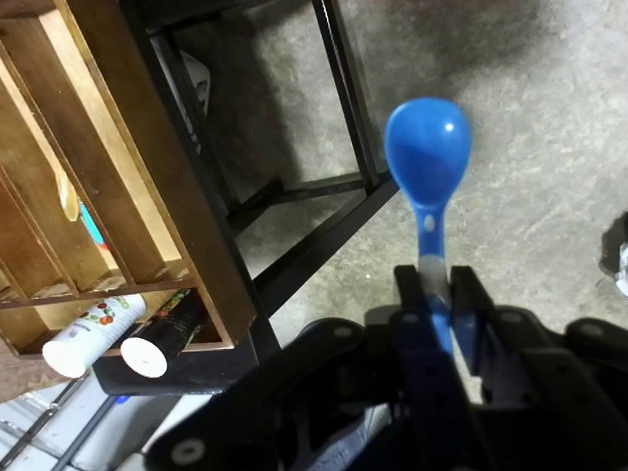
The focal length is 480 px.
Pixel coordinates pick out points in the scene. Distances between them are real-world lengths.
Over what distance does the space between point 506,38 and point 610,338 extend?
917 millimetres

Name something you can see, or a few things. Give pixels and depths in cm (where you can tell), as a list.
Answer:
- white canister [95,333]: 46.6 cm
- dark-brown box [154,150]: 39.5 cm
- blue spoon [428,150]
- black canister [167,333]: 41.9 cm

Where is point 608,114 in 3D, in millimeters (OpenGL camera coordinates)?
(566, 234, -885)

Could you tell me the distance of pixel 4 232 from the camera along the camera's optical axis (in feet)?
1.615

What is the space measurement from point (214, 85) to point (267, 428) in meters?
1.150

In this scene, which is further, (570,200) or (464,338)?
(570,200)

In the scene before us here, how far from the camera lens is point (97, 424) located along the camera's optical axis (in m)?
1.352

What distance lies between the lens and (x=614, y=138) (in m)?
0.899

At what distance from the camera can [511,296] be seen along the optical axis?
113.3 cm

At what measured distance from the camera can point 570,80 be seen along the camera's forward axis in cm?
88.0

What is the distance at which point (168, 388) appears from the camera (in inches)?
21.47

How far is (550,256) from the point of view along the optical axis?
1049 mm

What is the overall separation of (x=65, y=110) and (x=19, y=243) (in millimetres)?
176

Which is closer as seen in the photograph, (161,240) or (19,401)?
(161,240)

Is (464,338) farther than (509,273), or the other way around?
(509,273)

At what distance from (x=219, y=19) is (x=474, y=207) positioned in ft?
2.287

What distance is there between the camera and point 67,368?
1.500 ft

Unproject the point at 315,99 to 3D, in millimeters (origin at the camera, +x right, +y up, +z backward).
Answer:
(5, 305, -1084)
